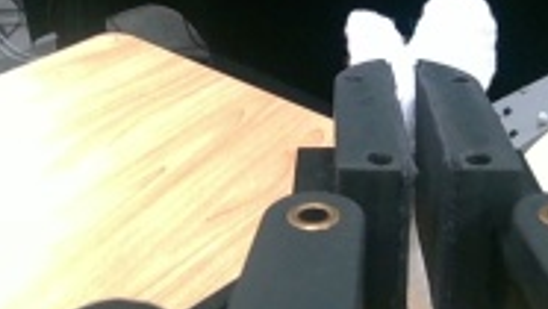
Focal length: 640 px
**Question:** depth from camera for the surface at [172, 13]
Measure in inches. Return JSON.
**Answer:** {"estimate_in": 67.6}

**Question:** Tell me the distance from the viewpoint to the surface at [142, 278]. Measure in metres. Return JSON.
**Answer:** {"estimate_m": 0.388}

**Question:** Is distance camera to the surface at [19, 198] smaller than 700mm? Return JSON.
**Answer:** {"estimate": true}

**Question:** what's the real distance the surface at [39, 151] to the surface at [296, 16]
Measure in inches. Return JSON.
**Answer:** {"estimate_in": 38.4}

